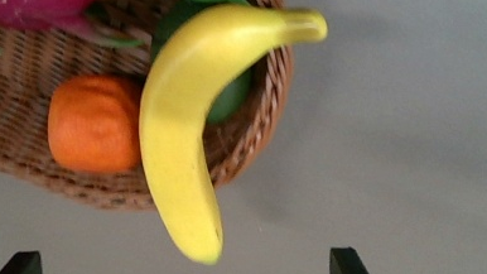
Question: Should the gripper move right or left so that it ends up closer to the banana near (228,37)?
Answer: right

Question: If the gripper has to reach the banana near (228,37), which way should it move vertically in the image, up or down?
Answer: up

